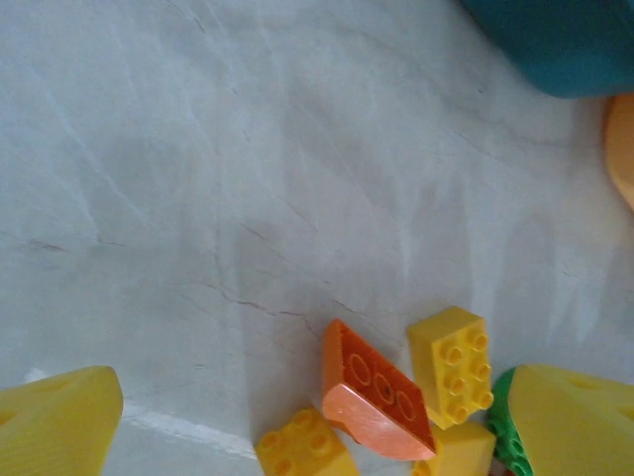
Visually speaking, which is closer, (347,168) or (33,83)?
(33,83)

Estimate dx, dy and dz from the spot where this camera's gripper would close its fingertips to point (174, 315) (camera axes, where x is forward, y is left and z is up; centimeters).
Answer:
(5.0, 5.1, 0.7)

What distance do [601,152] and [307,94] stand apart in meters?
0.191

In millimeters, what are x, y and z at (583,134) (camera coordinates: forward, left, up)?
(220, -156, 60)

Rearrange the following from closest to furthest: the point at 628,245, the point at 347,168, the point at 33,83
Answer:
1. the point at 33,83
2. the point at 347,168
3. the point at 628,245

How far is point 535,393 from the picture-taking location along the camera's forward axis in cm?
8.3

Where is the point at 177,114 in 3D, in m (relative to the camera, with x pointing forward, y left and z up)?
(0.133, 0.046, 0.043)

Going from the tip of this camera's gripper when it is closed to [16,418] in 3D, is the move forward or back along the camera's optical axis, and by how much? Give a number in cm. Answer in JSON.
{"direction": "back", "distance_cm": 2.6}

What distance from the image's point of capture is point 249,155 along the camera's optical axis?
0.145m

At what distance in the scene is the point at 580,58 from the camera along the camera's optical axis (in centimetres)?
15.3

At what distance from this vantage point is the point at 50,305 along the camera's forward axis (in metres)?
0.126

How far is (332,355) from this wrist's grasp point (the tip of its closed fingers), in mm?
58

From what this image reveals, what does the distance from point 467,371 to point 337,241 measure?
8.9 cm

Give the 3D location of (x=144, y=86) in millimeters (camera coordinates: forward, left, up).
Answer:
(127, 55, 50)

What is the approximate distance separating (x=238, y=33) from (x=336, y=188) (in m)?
0.068

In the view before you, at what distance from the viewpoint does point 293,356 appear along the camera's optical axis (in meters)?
0.166

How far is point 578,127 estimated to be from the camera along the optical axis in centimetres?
21.7

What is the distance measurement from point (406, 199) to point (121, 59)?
4.87 inches

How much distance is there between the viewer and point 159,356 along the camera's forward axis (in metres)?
0.143

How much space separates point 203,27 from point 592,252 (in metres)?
0.252

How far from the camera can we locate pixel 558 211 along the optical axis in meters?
0.221

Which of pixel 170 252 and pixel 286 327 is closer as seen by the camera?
pixel 170 252

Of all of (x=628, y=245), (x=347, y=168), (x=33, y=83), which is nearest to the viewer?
(x=33, y=83)

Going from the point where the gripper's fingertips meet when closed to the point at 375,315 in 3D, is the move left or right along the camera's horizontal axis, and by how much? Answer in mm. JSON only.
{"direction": "right", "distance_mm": 29}

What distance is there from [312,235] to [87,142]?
8.6cm

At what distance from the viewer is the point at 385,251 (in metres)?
0.177

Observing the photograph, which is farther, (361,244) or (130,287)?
(361,244)
